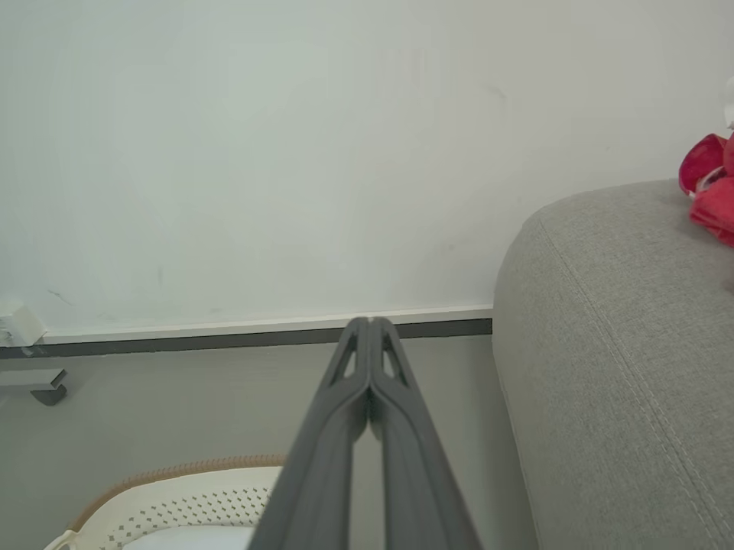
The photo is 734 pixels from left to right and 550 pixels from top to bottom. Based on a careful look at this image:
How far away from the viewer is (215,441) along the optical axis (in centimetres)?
62.5

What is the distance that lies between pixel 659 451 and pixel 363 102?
51.5 centimetres

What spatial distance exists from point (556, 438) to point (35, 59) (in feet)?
2.68

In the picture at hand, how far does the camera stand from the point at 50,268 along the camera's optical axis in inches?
29.56

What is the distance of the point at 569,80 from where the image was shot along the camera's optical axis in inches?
19.60

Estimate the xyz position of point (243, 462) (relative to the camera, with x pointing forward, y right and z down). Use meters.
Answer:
(0.421, -0.148, 0.222)

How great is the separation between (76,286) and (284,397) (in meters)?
0.51

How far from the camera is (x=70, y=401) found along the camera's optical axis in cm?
75.5

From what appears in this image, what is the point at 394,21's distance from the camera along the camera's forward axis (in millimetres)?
484

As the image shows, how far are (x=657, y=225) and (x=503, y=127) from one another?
27.7 centimetres

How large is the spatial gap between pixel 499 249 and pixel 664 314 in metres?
0.40

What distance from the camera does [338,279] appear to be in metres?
0.71

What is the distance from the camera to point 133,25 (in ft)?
1.67

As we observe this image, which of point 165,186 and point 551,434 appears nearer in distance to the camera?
point 551,434

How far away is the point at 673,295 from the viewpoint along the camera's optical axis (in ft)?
0.85

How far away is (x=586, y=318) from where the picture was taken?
0.964ft

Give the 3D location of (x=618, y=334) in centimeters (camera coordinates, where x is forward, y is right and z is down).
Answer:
(26.4, 18.4, 4.3)

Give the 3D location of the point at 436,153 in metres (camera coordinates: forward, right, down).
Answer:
(0.568, 0.101, -0.181)

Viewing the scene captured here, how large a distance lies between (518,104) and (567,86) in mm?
65

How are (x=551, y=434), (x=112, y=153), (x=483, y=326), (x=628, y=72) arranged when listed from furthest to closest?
(x=483, y=326)
(x=112, y=153)
(x=628, y=72)
(x=551, y=434)

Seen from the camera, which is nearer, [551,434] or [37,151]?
[551,434]

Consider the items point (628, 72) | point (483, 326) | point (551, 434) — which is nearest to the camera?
point (551, 434)

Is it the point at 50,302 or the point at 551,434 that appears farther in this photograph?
the point at 50,302
